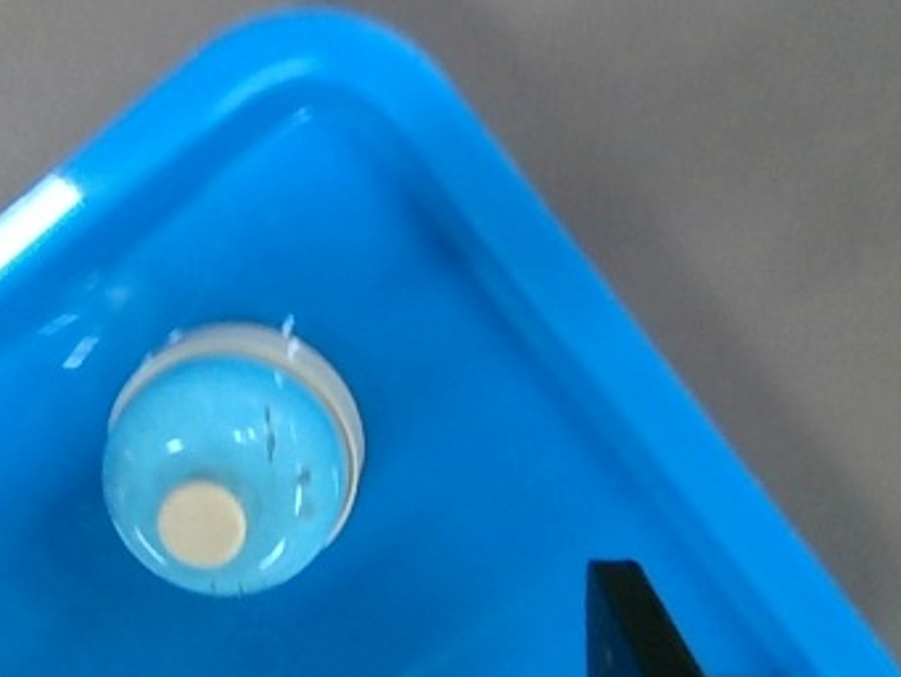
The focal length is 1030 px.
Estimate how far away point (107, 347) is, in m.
0.26
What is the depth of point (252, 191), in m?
0.25
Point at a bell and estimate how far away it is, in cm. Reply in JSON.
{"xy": [233, 472], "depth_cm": 22.6}
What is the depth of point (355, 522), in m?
0.27
